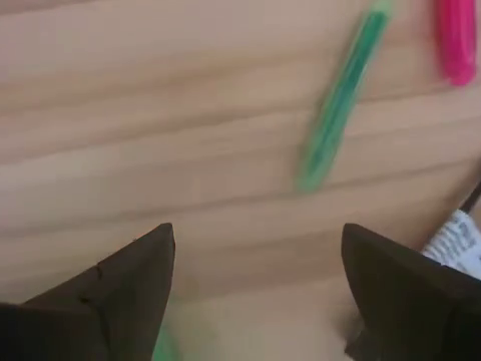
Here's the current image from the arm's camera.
[request] Shift the hand to face the pink marker at [455, 40]: how much over and up or down, in inches? Count right and down as positive.
[reply] (3.5, -2.5)
[request] Report the horizontal and vertical correction that brings the gripper in line with the green marker at [343, 95]. I need it in inches. Count right and down as positive.
[reply] (1.6, -1.6)
[request] How much approach distance remains between the fingertips and the green marker at [343, 95], in inches?
[reply] 2.2
[request] How much approach distance remains between the fingertips and the pink marker at [455, 40], in inches?
[reply] 2.3
